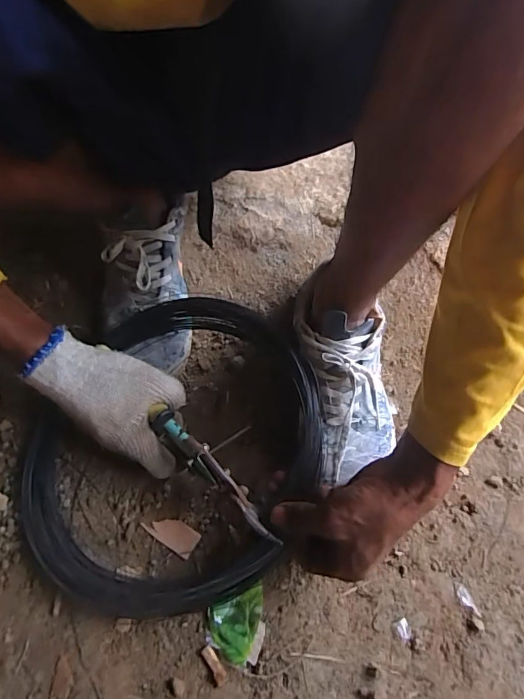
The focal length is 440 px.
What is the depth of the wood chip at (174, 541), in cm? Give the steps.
Edge pixels: (141, 523), (188, 557)
Actual span ≈ 5.9 cm
Span in the image = √((188 − 141)² + (557 − 523)²) = 58 px
Distance from the camera = focal length × actual span ÷ span in the image = 440 × 5.9 ÷ 58 = 44.8 cm
